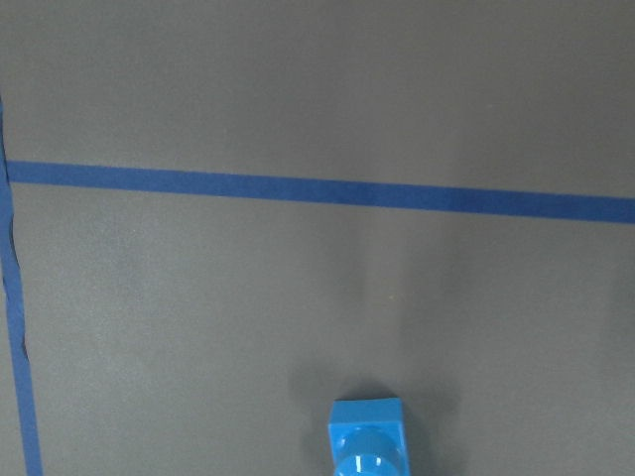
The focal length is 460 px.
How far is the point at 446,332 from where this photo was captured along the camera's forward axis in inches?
8.08

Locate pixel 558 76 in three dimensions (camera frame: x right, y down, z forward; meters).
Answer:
(0.092, -0.063, 0.177)

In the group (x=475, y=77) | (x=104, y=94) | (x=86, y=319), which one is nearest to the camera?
(x=475, y=77)

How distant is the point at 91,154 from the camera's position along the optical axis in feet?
0.693

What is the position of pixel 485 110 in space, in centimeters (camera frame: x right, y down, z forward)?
(6.7, -5.2, 18.3)

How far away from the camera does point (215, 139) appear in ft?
0.661

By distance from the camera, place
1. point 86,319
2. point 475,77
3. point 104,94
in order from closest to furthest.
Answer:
point 475,77 < point 104,94 < point 86,319

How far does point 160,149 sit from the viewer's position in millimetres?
206

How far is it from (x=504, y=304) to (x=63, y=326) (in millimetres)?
213

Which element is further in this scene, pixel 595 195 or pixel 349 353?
pixel 349 353

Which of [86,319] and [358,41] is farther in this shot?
[86,319]

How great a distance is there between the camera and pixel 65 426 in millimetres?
247

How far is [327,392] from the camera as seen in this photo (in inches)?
8.59

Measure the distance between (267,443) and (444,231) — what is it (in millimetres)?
136

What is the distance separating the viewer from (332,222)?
0.661 feet

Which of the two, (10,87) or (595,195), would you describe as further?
(10,87)

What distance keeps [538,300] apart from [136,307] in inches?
7.29

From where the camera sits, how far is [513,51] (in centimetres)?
17.7

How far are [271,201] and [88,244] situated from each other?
9.3 cm

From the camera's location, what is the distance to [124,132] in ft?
0.677

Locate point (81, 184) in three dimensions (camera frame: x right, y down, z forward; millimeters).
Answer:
(-110, -26, 215)

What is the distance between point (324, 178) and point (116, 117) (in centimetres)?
9.7

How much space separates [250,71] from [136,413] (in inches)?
7.04
